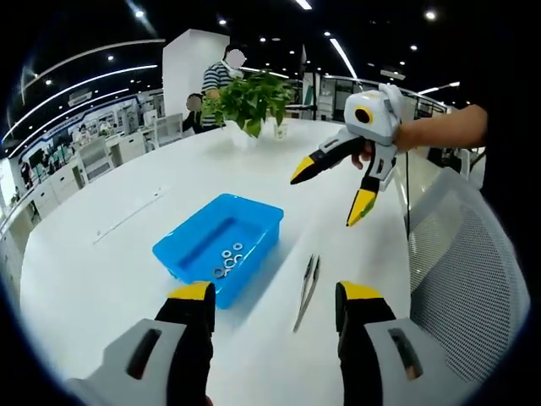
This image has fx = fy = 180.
Prompt: Give me the depth of the spot at pixel x=294, y=74. Use mm. Format: JSON
Response: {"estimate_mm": 4516}

Prompt: I'd like to know the distance between the spot at pixel x=259, y=128 and the spot at pixel x=400, y=308. Use mm. Format: JSON
Response: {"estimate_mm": 670}

Prompt: Tell me the distance from the viewpoint to the spot at pixel x=221, y=135. Use mm. Format: JSON
Response: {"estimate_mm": 1007}

Prompt: Measure the straight-line distance from the spot at pixel x=221, y=352 to the spot at pixel x=224, y=309. Use mm. Format: JSON
Response: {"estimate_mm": 57}

Prompt: Report the point-to-point distance between the spot at pixel x=177, y=172 and the spot at pixel x=221, y=135. Use mm. Format: JSON
Response: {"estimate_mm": 558}

Prompt: Figure out whether the spot at pixel x=177, y=172 or the spot at pixel x=221, y=352 is nearer the camera. Format: JSON
Response: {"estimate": "spot at pixel x=221, y=352"}

